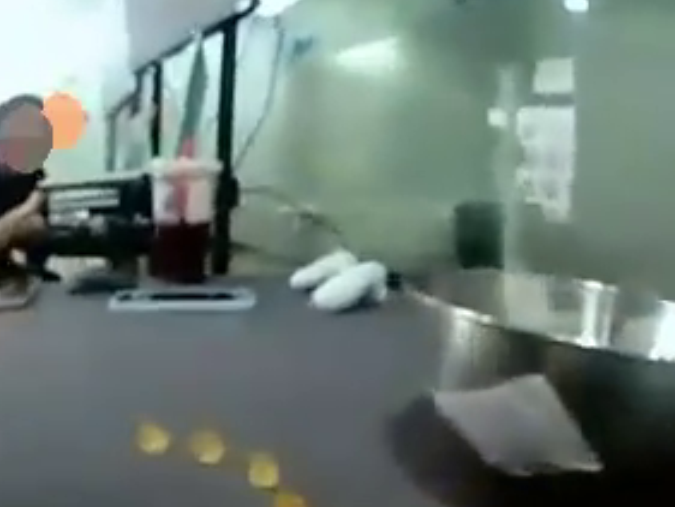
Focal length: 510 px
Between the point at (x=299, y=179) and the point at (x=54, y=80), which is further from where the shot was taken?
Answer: point at (x=54, y=80)
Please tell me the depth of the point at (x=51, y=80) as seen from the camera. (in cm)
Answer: 226
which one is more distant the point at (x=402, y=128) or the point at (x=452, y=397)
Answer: point at (x=402, y=128)
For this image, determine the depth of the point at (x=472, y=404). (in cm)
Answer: 19
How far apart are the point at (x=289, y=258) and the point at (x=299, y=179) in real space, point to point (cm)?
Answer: 21
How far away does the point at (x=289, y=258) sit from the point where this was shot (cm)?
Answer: 131
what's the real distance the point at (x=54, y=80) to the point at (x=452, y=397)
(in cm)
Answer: 274
